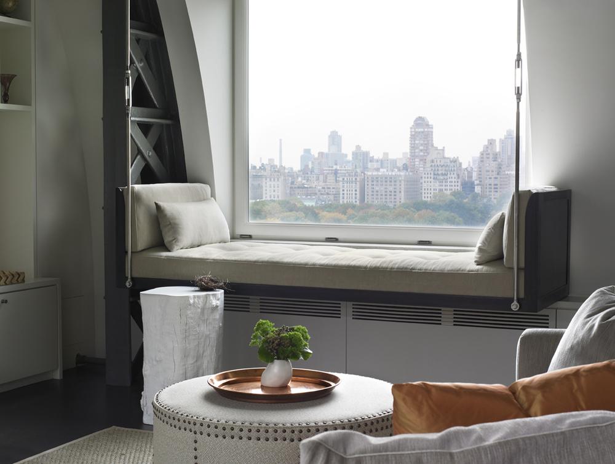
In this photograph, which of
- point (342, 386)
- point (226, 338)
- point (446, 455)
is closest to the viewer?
point (446, 455)

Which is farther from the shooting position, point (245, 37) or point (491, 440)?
point (245, 37)

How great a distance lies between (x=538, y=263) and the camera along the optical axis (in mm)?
3734

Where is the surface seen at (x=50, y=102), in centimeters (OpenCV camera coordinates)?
(-172, -87, 512)

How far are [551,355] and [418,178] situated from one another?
8.62 ft

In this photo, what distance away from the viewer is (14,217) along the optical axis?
16.6ft

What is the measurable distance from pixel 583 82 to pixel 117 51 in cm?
281

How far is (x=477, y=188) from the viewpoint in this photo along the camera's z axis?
4938 mm

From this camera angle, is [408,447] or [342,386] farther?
[342,386]

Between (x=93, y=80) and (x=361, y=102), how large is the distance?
1.85m

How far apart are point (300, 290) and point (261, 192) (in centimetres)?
145

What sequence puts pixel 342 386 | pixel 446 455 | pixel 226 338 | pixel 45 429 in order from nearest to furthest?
pixel 446 455 → pixel 342 386 → pixel 45 429 → pixel 226 338

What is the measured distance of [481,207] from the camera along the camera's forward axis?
493cm

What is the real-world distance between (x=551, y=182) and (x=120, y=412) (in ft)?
9.16

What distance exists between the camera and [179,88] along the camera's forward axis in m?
5.26

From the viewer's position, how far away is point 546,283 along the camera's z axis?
12.8ft

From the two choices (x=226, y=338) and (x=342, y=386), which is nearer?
(x=342, y=386)

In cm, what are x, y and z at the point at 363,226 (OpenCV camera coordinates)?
(39, -4, 525)

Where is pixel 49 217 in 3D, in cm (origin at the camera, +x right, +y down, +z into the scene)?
(-173, -9, 513)

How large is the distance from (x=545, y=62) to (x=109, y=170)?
2.71 meters

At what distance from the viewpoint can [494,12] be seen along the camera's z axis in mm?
4793

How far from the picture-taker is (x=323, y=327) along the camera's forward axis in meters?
4.45

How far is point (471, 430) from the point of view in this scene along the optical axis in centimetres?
117
